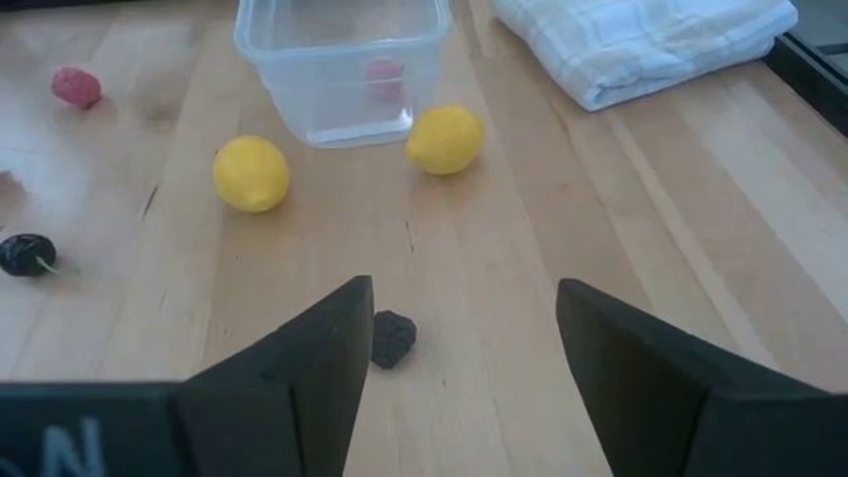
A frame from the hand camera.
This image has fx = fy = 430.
[request] you need to point at the white checked cloth at pixel <619, 48> - up or down in your camera picture?
[reply] Up in the wrist-cam view.
[request] Relative to where the hand is now, is the dark berry at pixel <395, 330> left or right?
[reply] left
[request] What's the range from the camera to the white checked cloth at pixel <619, 48>, in mm?
[reply] I'd estimate 308 mm.
